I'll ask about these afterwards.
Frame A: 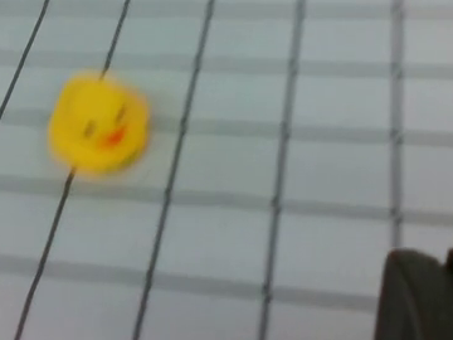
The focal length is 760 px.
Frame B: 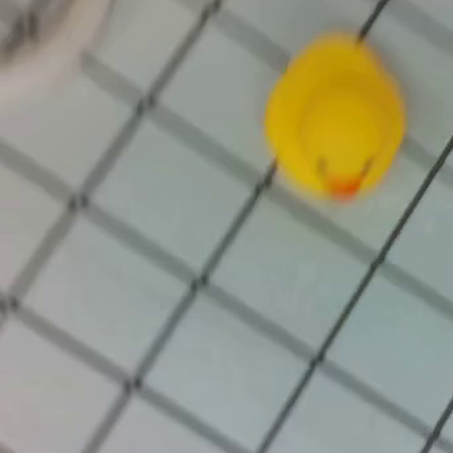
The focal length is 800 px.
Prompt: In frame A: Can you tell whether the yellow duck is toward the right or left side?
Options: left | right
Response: left

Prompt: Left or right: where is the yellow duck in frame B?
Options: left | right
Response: right

